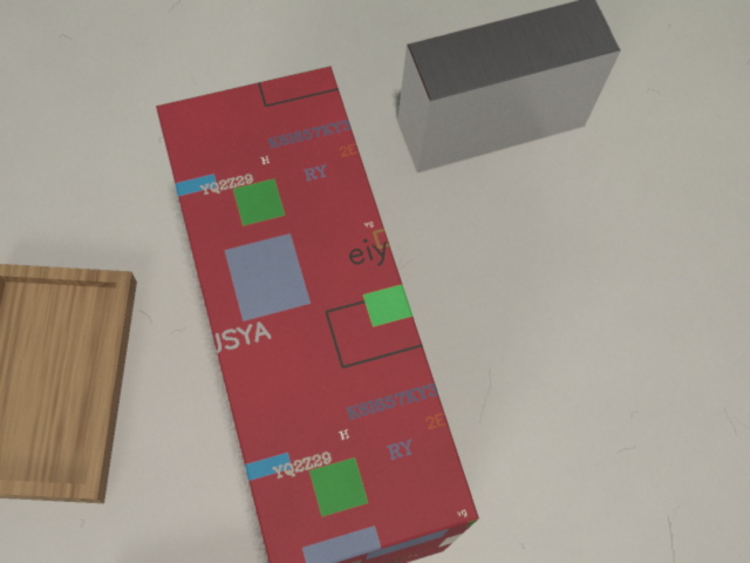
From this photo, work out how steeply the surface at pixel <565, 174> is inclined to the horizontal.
0°
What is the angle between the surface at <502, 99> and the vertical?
0°
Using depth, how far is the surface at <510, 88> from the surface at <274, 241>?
16.0 cm
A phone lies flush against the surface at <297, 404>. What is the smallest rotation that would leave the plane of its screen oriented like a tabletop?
0°
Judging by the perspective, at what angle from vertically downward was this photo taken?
21°
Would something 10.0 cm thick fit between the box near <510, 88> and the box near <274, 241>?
No
